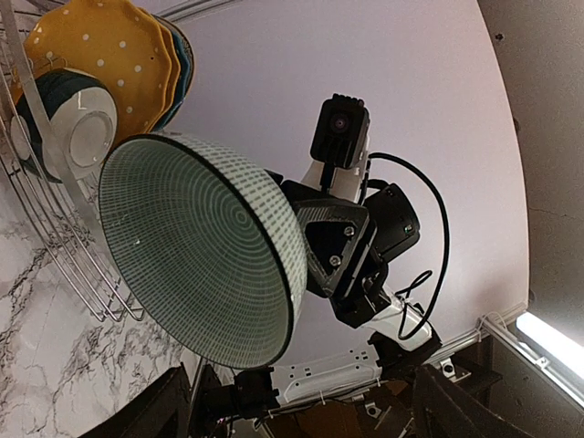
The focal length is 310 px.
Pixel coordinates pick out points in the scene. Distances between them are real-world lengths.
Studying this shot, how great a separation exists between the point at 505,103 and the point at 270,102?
24.59 inches

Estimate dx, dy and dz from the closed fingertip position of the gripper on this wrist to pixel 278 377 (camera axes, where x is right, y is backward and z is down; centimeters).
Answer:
(-3.5, -40.6, 21.5)

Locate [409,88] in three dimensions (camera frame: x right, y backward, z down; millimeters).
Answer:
(259, -638, -319)

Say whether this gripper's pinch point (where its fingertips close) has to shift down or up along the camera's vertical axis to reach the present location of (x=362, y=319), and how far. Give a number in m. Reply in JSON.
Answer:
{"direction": "down", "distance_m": 0.052}

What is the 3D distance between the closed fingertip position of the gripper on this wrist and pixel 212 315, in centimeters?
7.7

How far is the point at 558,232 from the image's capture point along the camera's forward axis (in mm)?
1586

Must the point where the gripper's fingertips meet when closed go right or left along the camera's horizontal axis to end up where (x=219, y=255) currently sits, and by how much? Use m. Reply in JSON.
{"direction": "left", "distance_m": 0.041}

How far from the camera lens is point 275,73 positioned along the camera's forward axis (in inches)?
24.01

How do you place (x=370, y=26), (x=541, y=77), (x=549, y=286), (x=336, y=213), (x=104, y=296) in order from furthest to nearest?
(x=549, y=286) > (x=541, y=77) > (x=370, y=26) > (x=104, y=296) > (x=336, y=213)

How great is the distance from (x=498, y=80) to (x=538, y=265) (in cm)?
188.9

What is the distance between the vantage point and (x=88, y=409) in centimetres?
23.6

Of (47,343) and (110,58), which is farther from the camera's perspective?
(110,58)

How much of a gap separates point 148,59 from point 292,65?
39.3 centimetres

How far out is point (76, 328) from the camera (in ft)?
0.90

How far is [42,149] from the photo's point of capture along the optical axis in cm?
19.1

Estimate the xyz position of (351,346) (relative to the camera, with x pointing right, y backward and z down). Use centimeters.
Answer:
(13.9, -74.6, 31.2)

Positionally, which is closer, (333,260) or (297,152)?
(333,260)

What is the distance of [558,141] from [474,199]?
146.1cm

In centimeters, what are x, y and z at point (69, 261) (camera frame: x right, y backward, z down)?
(-27.6, -30.1, 4.4)

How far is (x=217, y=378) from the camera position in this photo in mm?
611

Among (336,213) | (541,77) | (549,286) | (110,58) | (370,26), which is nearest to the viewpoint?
(336,213)

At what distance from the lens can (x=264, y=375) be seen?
50.6 centimetres

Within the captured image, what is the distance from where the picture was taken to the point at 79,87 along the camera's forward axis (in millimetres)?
201

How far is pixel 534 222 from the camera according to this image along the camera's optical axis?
1814mm

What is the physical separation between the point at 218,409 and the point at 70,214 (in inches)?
16.30

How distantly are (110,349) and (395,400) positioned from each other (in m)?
0.91

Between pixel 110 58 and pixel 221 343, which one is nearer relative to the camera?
pixel 221 343
